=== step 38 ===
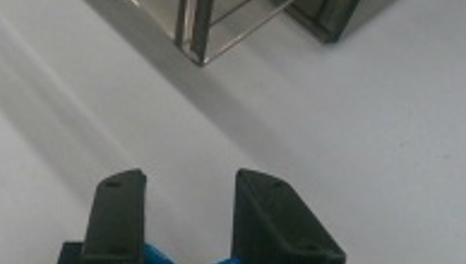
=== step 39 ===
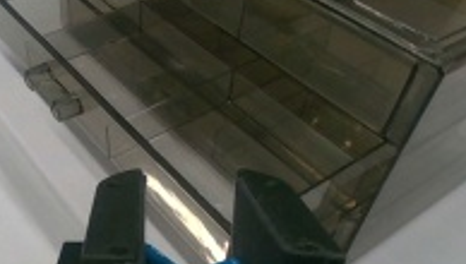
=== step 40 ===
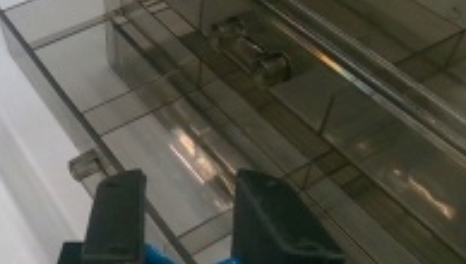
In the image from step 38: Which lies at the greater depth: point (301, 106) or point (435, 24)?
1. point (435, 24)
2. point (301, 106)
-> 1. point (435, 24)
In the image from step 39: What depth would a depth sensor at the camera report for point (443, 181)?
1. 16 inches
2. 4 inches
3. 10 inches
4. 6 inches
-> 3. 10 inches
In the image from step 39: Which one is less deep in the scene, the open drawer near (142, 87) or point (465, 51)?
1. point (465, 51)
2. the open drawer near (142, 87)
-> 1. point (465, 51)
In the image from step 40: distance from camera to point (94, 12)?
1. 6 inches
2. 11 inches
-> 2. 11 inches
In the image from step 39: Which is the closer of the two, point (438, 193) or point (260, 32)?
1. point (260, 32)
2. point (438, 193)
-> 1. point (260, 32)
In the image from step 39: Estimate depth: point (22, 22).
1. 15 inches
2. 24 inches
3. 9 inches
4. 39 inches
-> 3. 9 inches
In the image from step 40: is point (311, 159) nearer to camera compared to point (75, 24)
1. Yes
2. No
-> 1. Yes
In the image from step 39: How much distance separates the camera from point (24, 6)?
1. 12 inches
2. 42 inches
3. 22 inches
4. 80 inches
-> 1. 12 inches
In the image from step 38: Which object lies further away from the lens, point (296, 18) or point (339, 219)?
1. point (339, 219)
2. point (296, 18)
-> 2. point (296, 18)
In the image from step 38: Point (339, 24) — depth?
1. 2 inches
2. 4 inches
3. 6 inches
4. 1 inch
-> 3. 6 inches
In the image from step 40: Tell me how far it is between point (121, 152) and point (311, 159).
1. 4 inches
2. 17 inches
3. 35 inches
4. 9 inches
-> 1. 4 inches
